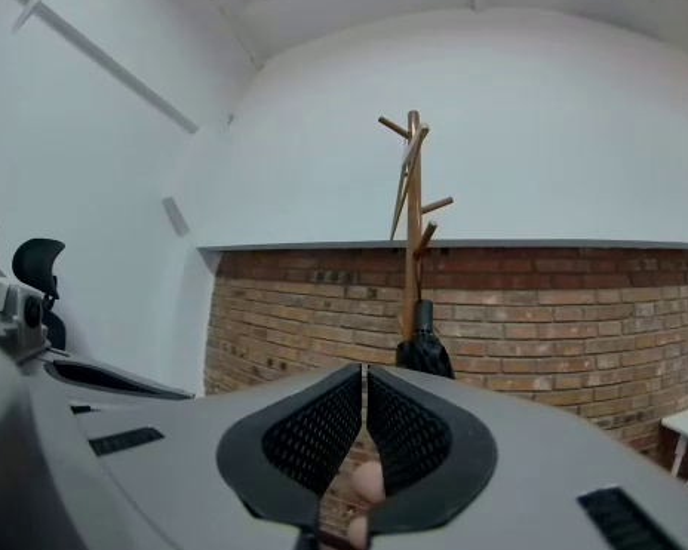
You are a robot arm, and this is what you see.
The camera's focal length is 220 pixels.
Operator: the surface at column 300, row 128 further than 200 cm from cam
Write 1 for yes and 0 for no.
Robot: 0
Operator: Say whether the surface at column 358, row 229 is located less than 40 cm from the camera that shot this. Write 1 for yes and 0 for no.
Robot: 0
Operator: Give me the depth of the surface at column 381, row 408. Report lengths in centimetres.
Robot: Close to 9.9 cm.
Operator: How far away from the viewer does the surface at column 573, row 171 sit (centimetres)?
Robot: Roughly 47.6 cm from the viewpoint.
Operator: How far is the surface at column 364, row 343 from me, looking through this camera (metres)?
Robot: The camera is 0.835 m from the surface at column 364, row 343.
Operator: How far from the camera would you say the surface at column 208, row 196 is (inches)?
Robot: I'd say 47.9 in.
